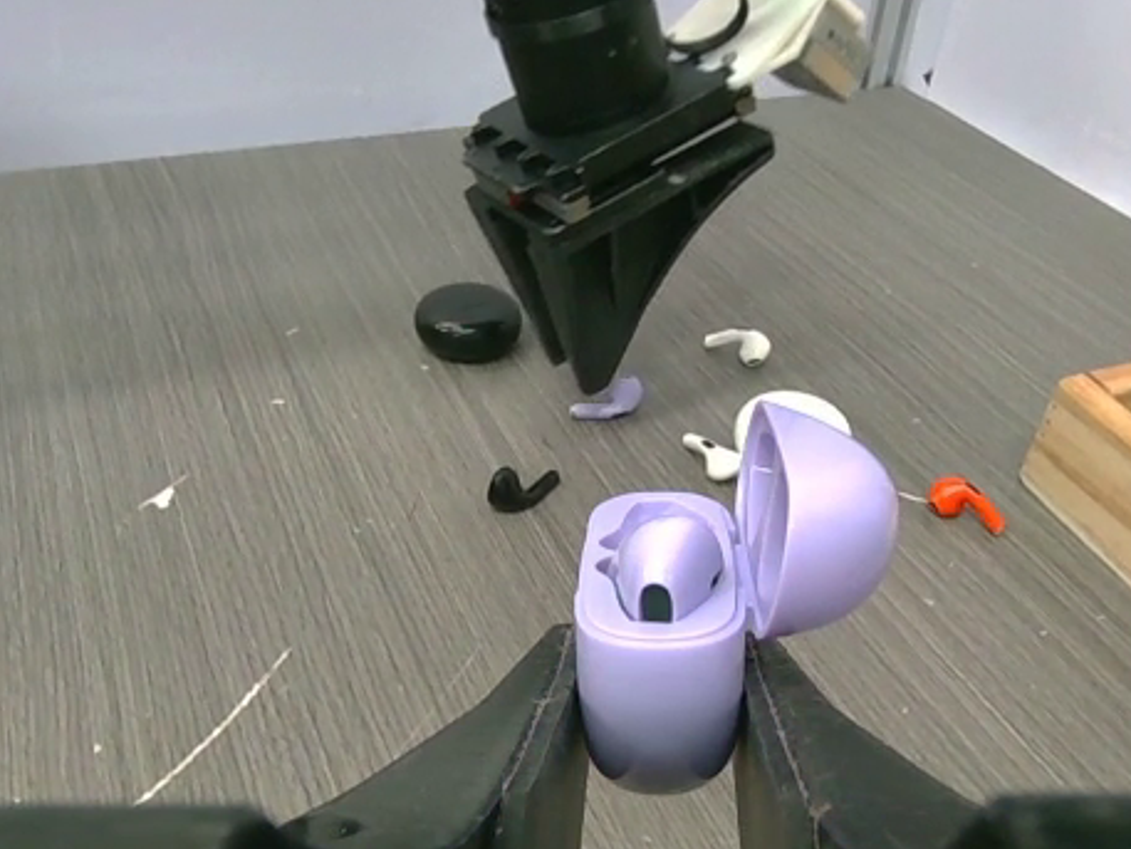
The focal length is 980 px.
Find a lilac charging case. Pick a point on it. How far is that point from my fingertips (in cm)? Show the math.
Where the fingertips would meet: at (660, 650), depth ≈ 14.9 cm
Lilac charging case: at (679, 577), depth ≈ 11.2 cm
Forward = object depth - fingertip depth = 11.2 - 14.9 = -3.7 cm
Right of the fingertips ≈ 0.3 cm
Down from the fingertips ≈ -1.3 cm
Total distance = √(forward² + right² + down²) = √((-3.7)² + 0.3² + (-1.3)²) = 3.9 cm
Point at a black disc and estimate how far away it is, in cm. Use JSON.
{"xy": [471, 323], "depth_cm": 43.7}
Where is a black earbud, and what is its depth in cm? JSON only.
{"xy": [508, 498], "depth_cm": 37.2}
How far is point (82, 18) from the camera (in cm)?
56.5
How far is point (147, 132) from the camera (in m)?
0.62
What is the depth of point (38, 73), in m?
0.57
